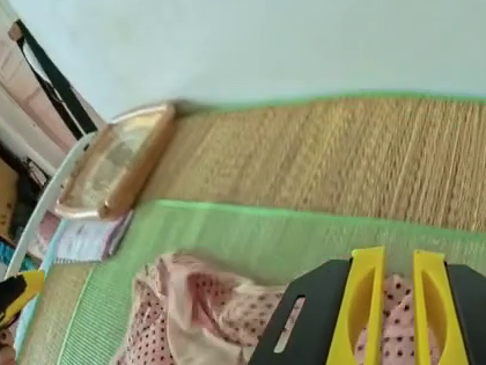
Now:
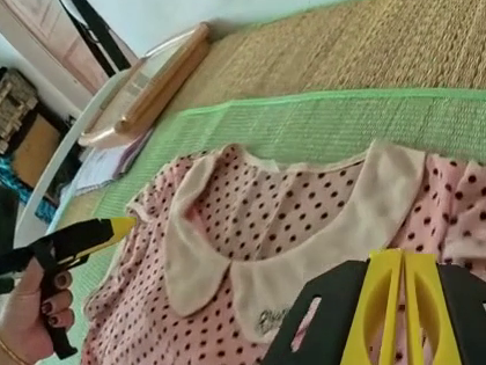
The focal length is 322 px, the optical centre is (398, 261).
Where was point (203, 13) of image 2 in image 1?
[168, 91]
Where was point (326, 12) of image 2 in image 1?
[279, 117]
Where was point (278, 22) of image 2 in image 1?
[237, 117]
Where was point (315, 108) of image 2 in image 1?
[279, 226]
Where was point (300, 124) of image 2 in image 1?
[270, 240]
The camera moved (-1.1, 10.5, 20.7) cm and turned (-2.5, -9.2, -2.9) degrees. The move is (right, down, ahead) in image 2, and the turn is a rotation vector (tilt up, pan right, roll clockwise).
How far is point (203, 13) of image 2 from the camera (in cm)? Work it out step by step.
In image 1: (168, 91)
Lens distortion: too large to triangulate
Depth by eye: about 63.4 cm
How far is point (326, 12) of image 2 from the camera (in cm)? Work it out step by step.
In image 1: (279, 117)
Lens distortion: too large to triangulate
Depth by eye: about 53.2 cm
